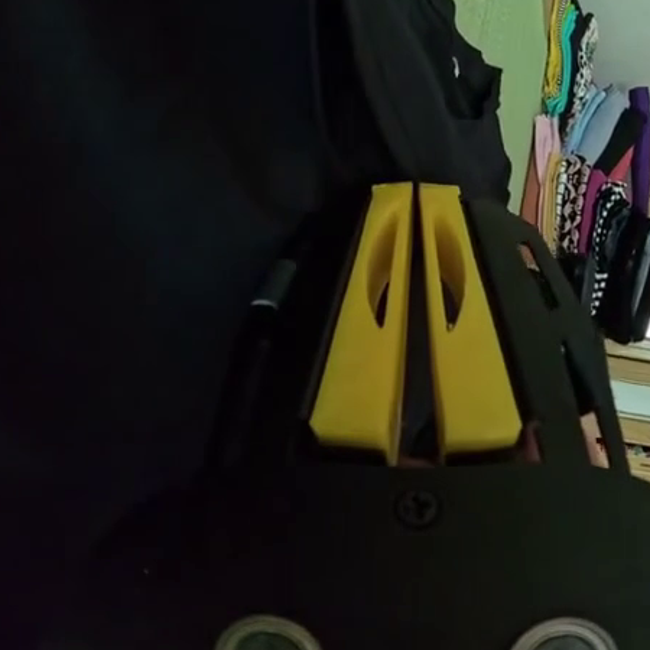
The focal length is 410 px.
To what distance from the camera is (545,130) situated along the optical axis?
0.77m

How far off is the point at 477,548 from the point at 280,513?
0.03 meters

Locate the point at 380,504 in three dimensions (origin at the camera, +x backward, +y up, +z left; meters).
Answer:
(-0.057, -0.026, -0.007)

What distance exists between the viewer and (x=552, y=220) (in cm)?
76.5

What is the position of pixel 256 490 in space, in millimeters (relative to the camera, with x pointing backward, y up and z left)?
(-62, -25, 11)

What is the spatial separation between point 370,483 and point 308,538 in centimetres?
1.2

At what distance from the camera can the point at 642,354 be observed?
1.50 meters

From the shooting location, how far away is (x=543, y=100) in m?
0.83

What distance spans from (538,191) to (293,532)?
2.996 ft

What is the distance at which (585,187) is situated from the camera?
2.382ft

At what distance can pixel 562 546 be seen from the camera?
0.05 meters

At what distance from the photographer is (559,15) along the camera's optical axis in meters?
0.75

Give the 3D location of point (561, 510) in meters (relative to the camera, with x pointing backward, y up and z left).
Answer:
(-0.050, -0.029, -0.031)

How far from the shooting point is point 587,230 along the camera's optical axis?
2.426ft

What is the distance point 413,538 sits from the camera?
53 mm
